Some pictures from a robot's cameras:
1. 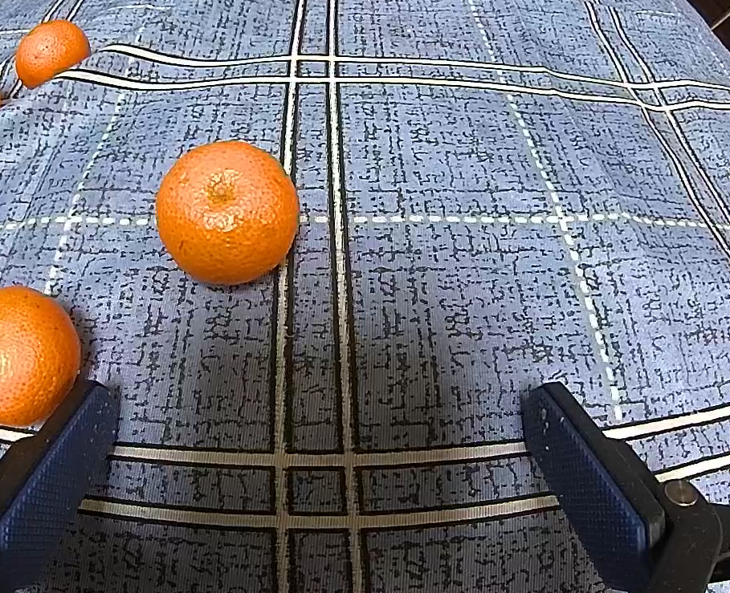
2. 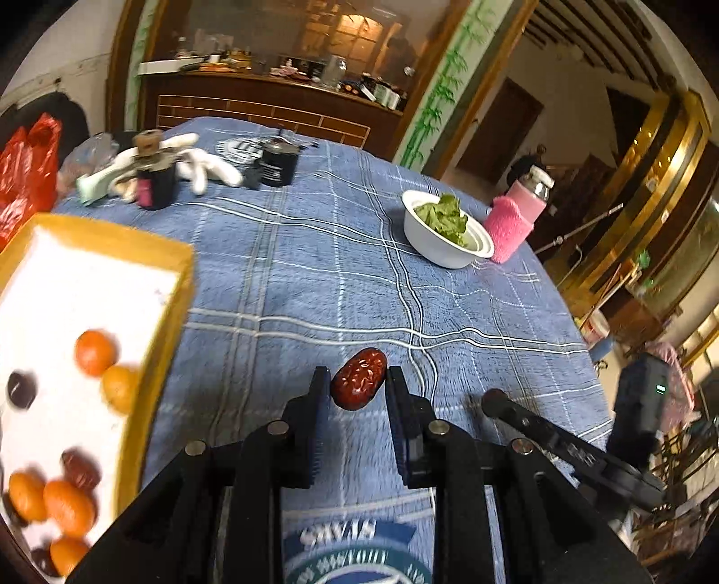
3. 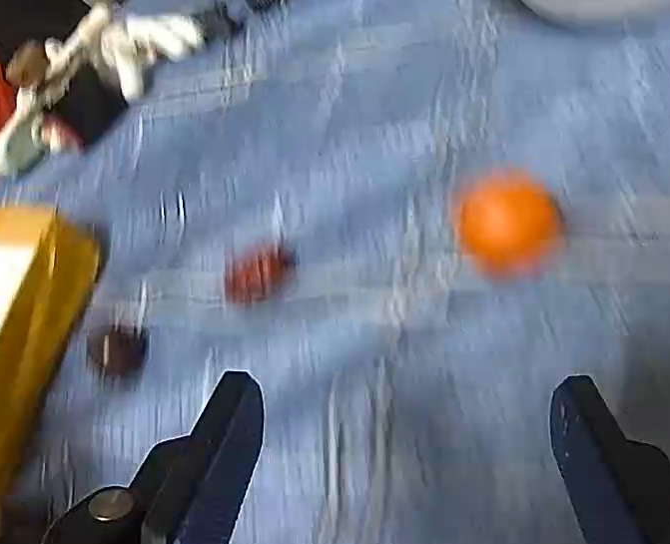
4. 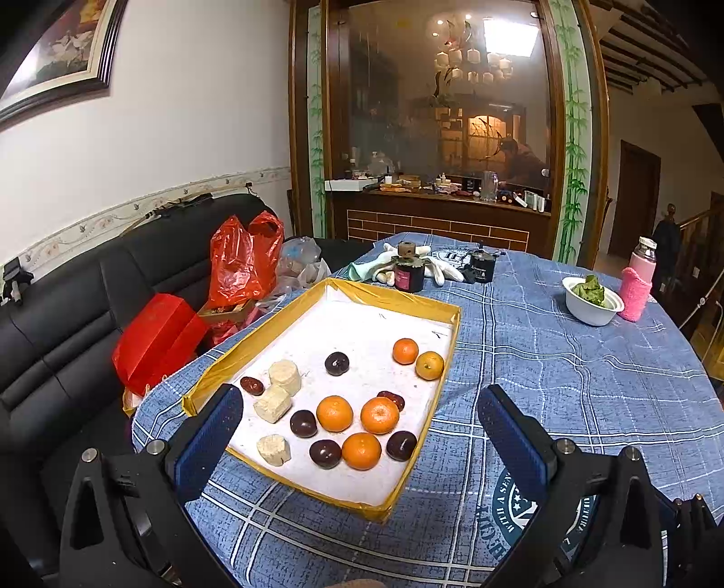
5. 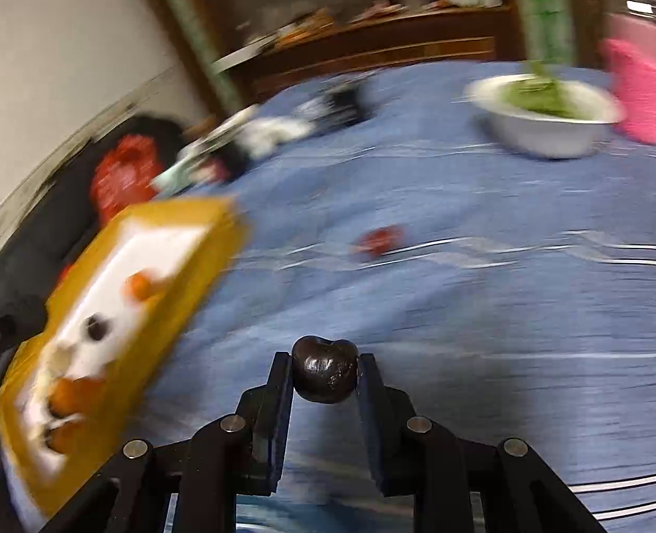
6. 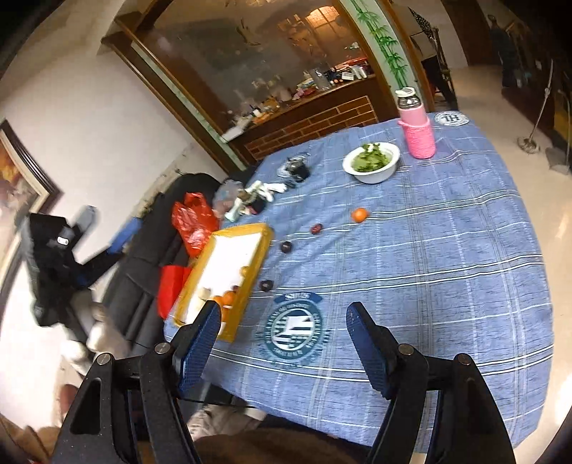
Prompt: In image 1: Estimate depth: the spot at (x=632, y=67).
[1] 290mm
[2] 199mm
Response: 2

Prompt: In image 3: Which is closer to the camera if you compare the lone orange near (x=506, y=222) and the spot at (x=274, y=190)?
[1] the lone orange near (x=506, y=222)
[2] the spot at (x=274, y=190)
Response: 1

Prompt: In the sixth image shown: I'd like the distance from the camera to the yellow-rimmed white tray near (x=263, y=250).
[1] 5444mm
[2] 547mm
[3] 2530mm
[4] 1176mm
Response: 2

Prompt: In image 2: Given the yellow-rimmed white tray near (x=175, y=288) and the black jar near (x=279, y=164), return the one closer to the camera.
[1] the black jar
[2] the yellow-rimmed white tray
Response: 2

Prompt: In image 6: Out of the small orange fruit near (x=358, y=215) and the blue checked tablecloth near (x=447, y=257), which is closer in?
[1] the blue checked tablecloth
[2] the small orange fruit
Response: 1

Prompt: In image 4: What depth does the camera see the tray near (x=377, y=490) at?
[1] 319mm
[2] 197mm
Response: 2

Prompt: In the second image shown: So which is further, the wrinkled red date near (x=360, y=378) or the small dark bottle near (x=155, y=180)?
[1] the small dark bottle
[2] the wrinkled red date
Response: 1

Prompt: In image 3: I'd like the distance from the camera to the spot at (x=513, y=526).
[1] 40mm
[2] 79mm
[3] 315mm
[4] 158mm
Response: 4

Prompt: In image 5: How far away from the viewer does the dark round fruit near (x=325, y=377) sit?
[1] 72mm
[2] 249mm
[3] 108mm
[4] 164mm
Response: 3

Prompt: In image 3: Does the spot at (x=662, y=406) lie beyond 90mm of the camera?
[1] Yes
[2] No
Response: 1

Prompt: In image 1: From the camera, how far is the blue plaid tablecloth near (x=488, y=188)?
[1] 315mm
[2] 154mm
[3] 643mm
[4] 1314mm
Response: 2

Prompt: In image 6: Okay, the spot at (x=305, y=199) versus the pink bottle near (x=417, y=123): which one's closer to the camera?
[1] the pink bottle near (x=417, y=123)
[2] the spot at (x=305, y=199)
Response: 1

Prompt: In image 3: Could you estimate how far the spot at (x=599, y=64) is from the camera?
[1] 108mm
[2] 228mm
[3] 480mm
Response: 2

